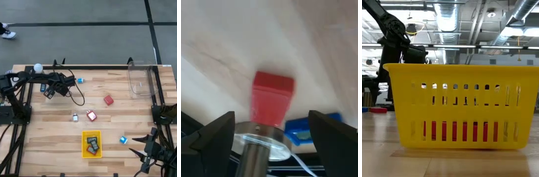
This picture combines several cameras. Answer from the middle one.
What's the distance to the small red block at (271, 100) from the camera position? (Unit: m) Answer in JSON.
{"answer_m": 0.144}
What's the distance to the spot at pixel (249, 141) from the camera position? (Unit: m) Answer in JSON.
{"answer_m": 0.216}
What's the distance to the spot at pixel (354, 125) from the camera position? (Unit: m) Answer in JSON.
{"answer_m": 0.188}
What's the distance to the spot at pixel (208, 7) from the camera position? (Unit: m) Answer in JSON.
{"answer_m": 0.104}
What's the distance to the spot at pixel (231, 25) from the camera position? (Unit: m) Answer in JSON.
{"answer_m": 0.112}
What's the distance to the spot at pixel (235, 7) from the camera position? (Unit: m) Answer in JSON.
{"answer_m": 0.102}
